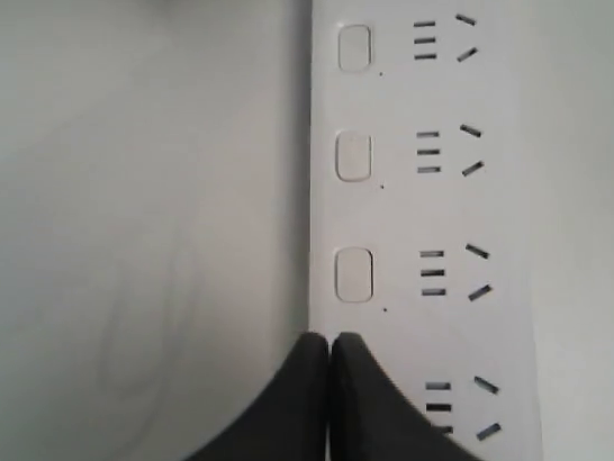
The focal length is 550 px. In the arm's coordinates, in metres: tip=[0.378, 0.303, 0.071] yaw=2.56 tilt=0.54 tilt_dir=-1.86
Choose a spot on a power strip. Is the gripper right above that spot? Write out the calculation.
Power strip: at (418, 258)
Going straight down, the gripper lands at: (359, 374)
Offset right in the picture ≈ 0.022 m
Offset up in the picture ≈ 0.038 m
Picture right, in the arm's axes = (cos(yaw), sin(yaw)) = (cos(2.56), sin(2.56)) = (-0.836, 0.549)
Picture up, in the arm's axes = (-sin(yaw), cos(yaw)) = (-0.549, -0.836)
Move = offset right × picture right + offset up × picture up = 0.022 × (-0.836, 0.549) + 0.038 × (-0.549, -0.836) = (-0.039, -0.020) m
Goal = tip + move = (0.378, 0.303) + (-0.039, -0.020) = (0.339, 0.283) m
Distance to move = √((-0.039)² + (-0.020)²) = 0.044 m
Lined up (within 0.02 m)? 0.044 ≥ 0.02, so no
